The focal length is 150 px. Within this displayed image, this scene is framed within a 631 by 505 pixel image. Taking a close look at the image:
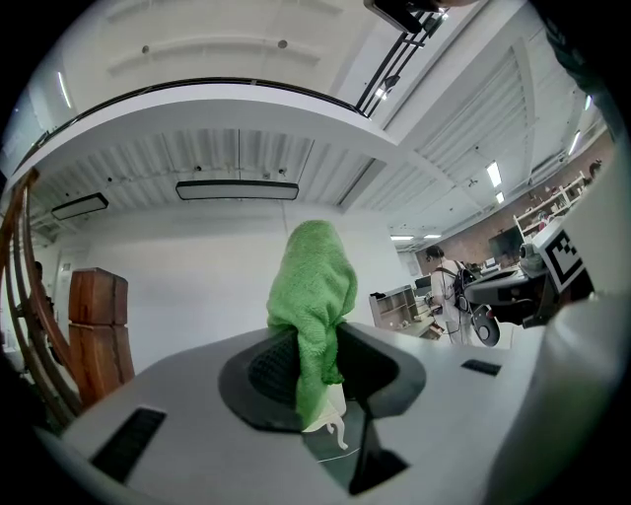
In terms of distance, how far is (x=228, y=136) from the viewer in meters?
1.022

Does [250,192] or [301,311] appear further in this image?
[250,192]

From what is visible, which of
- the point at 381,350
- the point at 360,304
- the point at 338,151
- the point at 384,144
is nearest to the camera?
the point at 381,350

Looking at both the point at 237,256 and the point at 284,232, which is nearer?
the point at 237,256

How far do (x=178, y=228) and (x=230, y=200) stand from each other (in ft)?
2.426

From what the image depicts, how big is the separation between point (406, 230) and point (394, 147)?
3.480 meters

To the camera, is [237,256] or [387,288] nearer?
[237,256]

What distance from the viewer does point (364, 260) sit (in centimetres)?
218.3

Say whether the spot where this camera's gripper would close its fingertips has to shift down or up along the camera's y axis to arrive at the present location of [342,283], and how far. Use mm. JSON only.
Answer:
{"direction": "up", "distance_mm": 30}

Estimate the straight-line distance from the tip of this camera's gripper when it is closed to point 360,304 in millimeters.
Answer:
1982

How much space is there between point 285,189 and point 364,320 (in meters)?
1.836

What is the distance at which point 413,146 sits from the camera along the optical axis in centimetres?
121.2

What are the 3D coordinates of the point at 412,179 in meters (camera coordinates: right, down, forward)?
(1.573, -1.169, 2.043)

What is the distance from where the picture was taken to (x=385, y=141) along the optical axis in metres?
1.143

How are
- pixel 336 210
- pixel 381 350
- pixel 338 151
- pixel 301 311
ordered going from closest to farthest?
pixel 381 350, pixel 301 311, pixel 338 151, pixel 336 210

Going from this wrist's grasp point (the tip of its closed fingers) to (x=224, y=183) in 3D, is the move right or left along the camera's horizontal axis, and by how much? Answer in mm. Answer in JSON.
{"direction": "left", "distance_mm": 816}

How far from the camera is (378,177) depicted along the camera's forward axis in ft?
5.440

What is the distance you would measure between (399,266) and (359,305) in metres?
1.156

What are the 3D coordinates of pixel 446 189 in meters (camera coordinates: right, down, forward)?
(2.711, -1.269, 2.392)

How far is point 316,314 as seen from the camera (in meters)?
0.093

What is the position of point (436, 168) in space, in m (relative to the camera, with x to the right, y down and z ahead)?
(1.867, -1.284, 1.764)

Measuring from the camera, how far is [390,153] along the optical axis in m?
1.277

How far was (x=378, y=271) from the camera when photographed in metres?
2.203

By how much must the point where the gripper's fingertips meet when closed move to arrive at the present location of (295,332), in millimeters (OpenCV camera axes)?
(-22, 2, -18)

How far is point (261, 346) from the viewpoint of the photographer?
0.068m

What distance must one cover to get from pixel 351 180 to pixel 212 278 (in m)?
2.114

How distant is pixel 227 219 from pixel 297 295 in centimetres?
196.1
